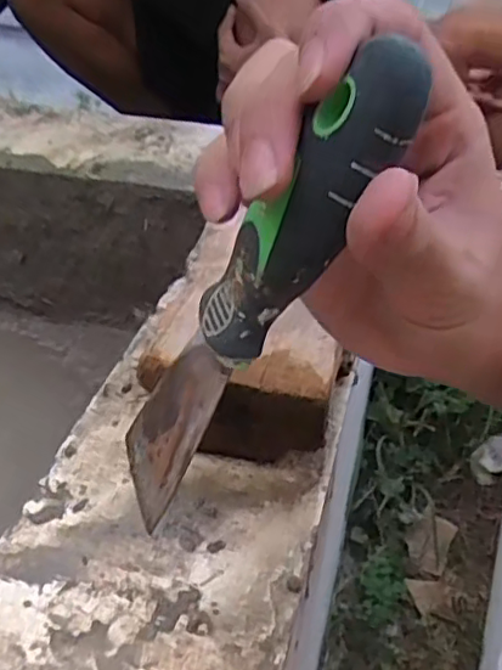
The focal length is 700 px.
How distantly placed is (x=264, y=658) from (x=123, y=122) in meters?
0.642

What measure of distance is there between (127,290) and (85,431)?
38.1 centimetres

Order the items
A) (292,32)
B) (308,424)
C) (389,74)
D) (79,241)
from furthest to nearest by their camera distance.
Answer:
(292,32), (79,241), (308,424), (389,74)

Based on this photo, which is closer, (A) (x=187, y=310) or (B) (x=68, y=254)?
(A) (x=187, y=310)

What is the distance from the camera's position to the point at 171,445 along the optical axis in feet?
0.861

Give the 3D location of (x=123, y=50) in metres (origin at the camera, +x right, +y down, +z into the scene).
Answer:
(-0.199, -0.442, 1.100)

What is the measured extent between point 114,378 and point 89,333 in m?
0.382

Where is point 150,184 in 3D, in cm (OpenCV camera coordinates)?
(-9.7, -14.5, 67.7)

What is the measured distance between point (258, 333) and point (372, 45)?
89mm

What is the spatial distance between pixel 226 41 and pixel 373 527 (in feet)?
2.150

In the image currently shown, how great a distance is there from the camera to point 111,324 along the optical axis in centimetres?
80.1

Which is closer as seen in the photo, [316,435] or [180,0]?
[316,435]

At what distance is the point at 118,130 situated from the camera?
0.779 metres

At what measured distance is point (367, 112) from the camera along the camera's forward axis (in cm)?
16.5

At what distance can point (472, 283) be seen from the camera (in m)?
0.204

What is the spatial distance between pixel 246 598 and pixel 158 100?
1.025 metres

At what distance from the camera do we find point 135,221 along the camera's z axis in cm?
70.6

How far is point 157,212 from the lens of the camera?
69.2 centimetres

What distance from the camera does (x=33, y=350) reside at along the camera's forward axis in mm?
816

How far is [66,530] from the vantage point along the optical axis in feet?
1.145

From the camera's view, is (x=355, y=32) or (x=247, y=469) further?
(x=247, y=469)

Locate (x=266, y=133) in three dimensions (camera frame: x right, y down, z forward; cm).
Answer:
(0.4, -5.0, 17.5)

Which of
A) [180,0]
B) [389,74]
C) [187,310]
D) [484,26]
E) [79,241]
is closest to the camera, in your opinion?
[389,74]
